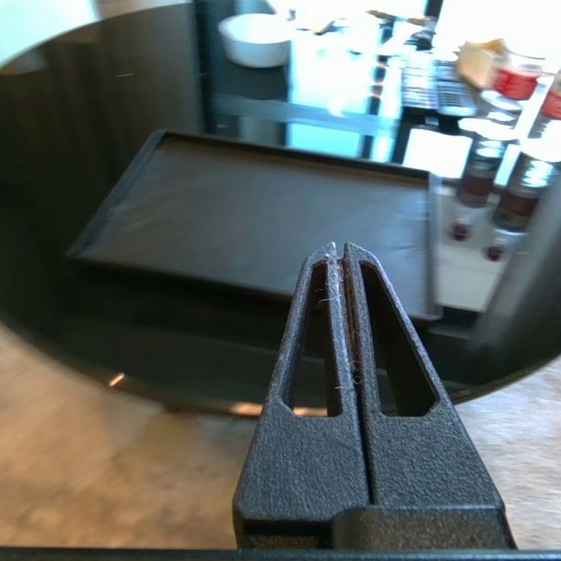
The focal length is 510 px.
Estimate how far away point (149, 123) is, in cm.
68.8
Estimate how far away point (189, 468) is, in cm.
81.1
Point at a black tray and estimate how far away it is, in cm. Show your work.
Location: (221, 209)
Endpoints: (108, 196), (432, 246)
Apparent size = √((432 − 108)² + (246 − 196)²) = 328 px
Real size ≈ 36.2 cm
Depth = focal length × real size / apparent size = 510 × 36.2 / 328 = 56.3 cm
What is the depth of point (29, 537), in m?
0.730
